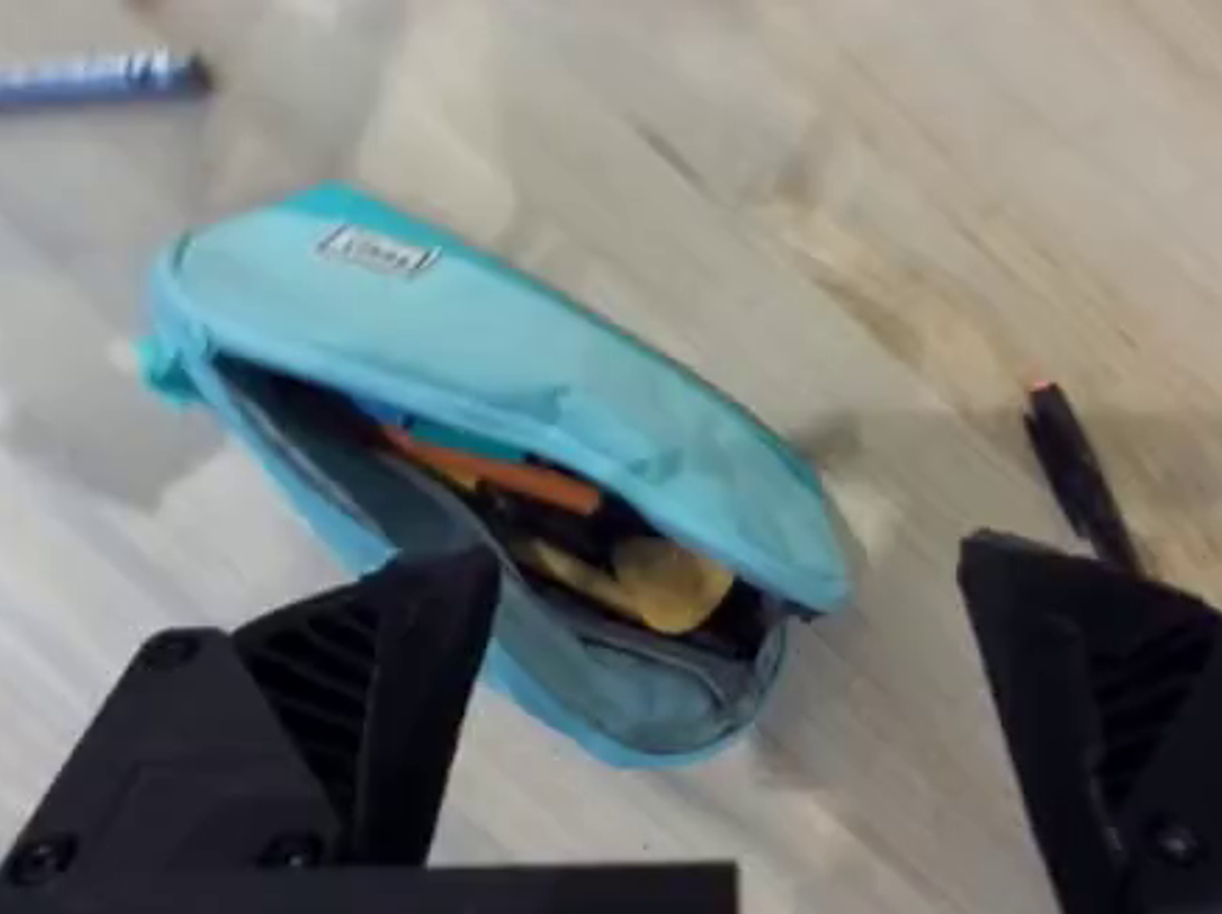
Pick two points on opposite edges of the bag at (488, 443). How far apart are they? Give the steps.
True span ~ 22.7 cm
Endpoints: (216, 225), (775, 672)
Span in pixels = sqrt((775 - 216)**2 + (672 - 225)**2) = 716 px
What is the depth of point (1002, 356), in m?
0.353
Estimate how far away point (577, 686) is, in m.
0.300
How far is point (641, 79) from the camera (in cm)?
35.6
